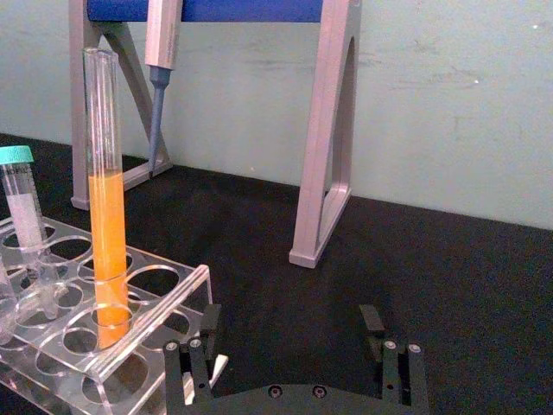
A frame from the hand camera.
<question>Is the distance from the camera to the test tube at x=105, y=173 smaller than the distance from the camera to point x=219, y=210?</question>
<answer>yes</answer>
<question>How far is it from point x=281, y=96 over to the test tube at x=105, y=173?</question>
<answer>29cm</answer>
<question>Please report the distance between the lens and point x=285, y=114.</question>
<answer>45cm</answer>
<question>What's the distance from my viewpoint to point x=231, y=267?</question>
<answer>31cm</answer>
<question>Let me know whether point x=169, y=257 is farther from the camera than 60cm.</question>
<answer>no</answer>
